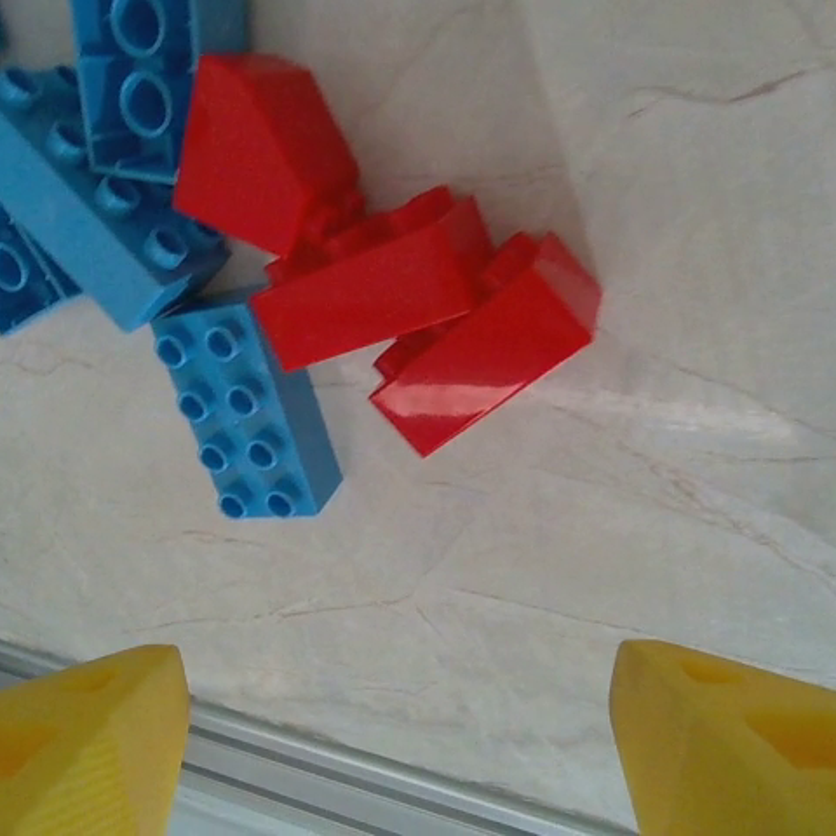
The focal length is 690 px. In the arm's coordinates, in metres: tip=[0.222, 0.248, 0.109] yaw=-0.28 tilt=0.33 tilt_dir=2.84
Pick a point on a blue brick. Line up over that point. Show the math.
Blue brick: pixel (7, 274)
Where the gripper would land: (516, 395)
Offset right in the picture ≈ -0.139 m
Offset up in the picture ≈ 0.029 m
Picture right, in the arm's axes = (cos(yaw), sin(yaw)) = (cos(-0.28), sin(-0.28)) = (0.961, -0.276)
Picture up, in the arm's axes = (-sin(yaw), cos(yaw)) = (0.276, 0.961)
Move = offset right · picture right + offset up · picture up = -0.139 · (0.961, -0.276) + 0.029 · (0.276, 0.961) = (-0.126, 0.066) m
New position = tip + move = (0.222, 0.248) + (-0.126, 0.066) = (0.096, 0.314) m
Length of the move = √((-0.126)² + 0.066²) = 0.142 m
Lined up to begin with (within 0.02 m)? 0.142 ≥ 0.02, so no
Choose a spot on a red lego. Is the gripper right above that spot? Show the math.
Red lego: pixel (453, 373)
Where the gripper would land: (516, 395)
Offset right in the picture ≈ -0.009 m
Offset up in the picture ≈ 0.018 m
Picture right, in the arm's axes = (cos(yaw), sin(yaw)) = (cos(-0.28), sin(-0.28)) = (0.961, -0.276)
Picture up, in the arm's axes = (-sin(yaw), cos(yaw)) = (0.276, 0.961)
Move = offset right · picture right + offset up · picture up = -0.009 · (0.961, -0.276) + 0.018 · (0.276, 0.961) = (-0.004, 0.020) m
New position = tip + move = (0.222, 0.248) + (-0.004, 0.020) = (0.218, 0.268) m
Length of the move = √((-0.004)² + 0.020²) = 0.02040 m
Lined up (within 0.02 m)? 0.02040 ≥ 0.02, so no
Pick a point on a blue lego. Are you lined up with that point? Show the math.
Blue lego: pixel (260, 431)
Where the gripper would land: (516, 395)
Offset right in the picture ≈ -0.067 m
Offset up in the picture ≈ -0.011 m
Picture right, in the arm's axes = (cos(yaw), sin(yaw)) = (cos(-0.28), sin(-0.28)) = (0.961, -0.276)
Picture up, in the arm's axes = (-sin(yaw), cos(yaw)) = (0.276, 0.961)
Move = offset right · picture right + offset up · picture up = -0.067 · (0.961, -0.276) + (-0.011) · (0.276, 0.961) = (-0.067, 0.008) m
New position = tip + move = (0.222, 0.248) + (-0.067, 0.008) = (0.155, 0.256) m
Length of the move = √((-0.067)² + 0.008²) = 0.067 m
Lined up (within 0.02 m)? 0.067 ≥ 0.02, so no
